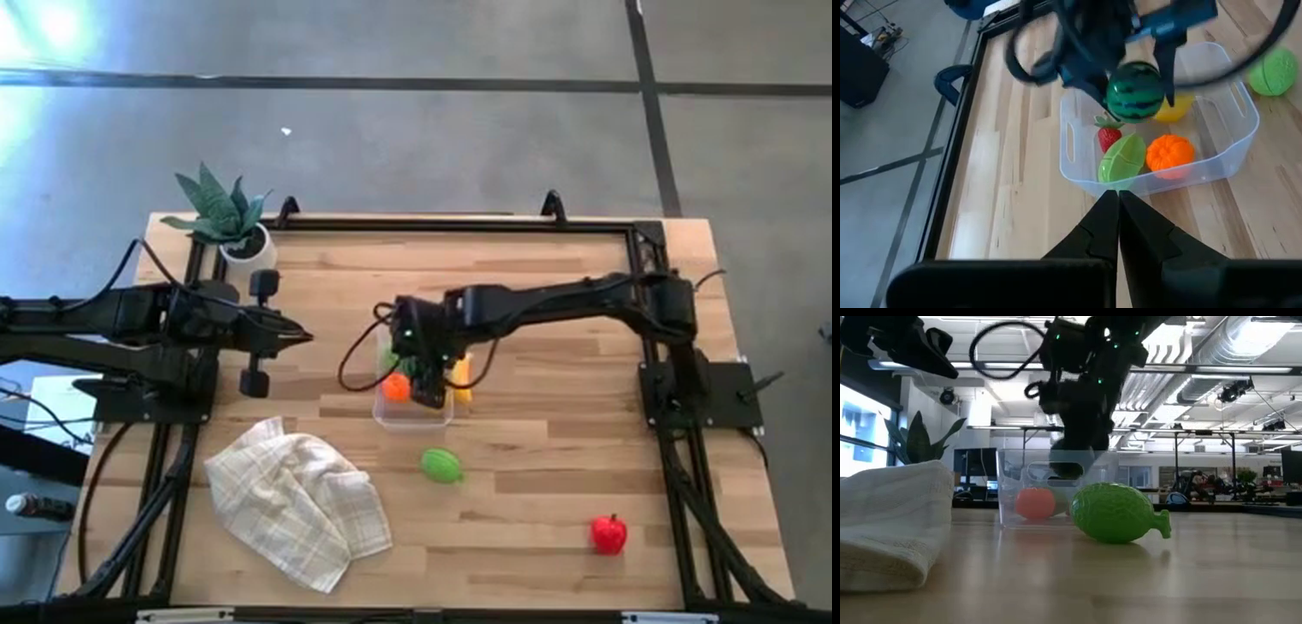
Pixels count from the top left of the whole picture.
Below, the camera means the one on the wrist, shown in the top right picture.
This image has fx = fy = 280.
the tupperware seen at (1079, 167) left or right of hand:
left
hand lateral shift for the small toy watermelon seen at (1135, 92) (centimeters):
right: 2.5
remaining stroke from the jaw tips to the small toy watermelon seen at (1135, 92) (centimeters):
16.2
